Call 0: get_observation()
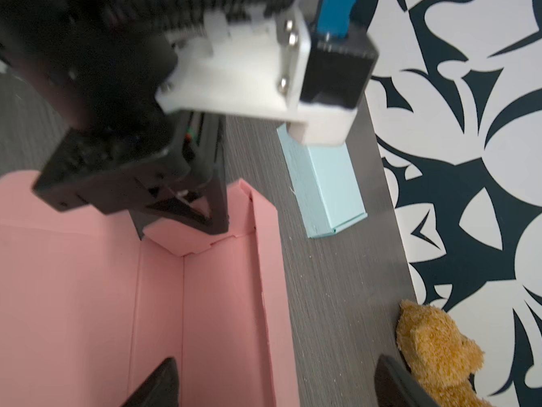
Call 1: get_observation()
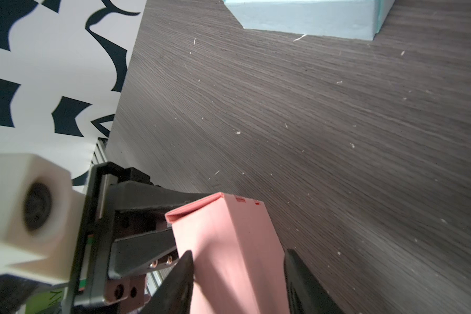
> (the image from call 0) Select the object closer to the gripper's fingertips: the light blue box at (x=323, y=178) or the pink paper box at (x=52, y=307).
The pink paper box.
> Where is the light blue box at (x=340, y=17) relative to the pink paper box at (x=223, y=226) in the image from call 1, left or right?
Right.
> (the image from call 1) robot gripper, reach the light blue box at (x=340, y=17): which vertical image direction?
Up.
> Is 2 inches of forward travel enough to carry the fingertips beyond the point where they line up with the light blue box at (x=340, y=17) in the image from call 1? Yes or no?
No.
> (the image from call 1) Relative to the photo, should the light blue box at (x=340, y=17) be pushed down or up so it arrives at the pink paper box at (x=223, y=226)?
Down.
